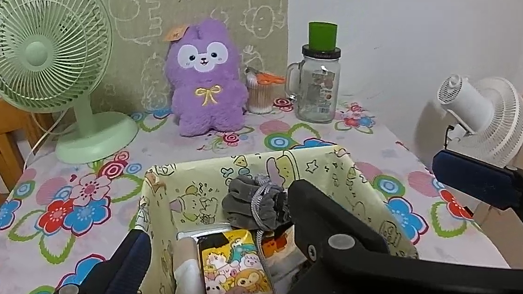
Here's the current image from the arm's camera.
the depth move for the green lid to reach the yellow-green cartoon-print fabric box at x=180, y=196, relative to the camera, is closer
Judged by distance to the camera, the white fan at x=489, y=109 versus the yellow-green cartoon-print fabric box at x=180, y=196 is farther.
If the robot picked up the white fan at x=489, y=109, it would carry it to the green fan at x=48, y=29 by moving it to the left in the frame.
